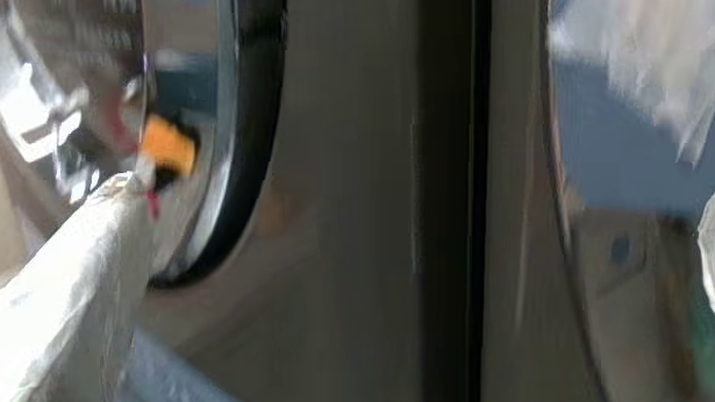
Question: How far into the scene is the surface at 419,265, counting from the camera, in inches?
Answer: 14.6 inches

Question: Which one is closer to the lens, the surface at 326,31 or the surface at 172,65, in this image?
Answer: the surface at 326,31

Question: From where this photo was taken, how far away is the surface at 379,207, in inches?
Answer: 14.3 inches

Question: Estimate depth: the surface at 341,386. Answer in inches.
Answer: 16.3 inches

